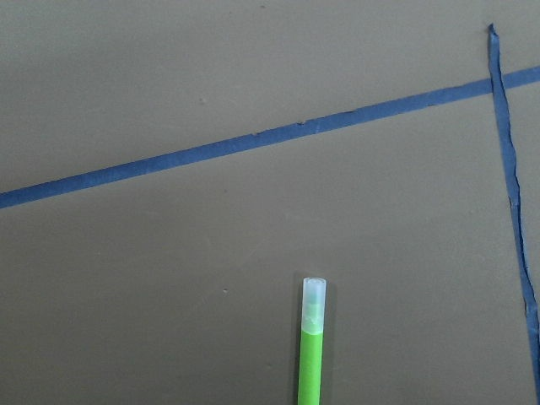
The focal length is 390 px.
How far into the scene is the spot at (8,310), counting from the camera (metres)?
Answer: About 0.275m from the camera.
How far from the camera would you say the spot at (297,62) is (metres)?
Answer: Close to 0.261m.
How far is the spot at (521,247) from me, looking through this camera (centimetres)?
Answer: The spot at (521,247) sits about 28.1cm away.
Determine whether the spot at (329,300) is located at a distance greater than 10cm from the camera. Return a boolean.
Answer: true
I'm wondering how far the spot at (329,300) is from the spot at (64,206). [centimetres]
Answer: Looks like 19.5cm.
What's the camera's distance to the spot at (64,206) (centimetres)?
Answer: Maybe 26.7cm.
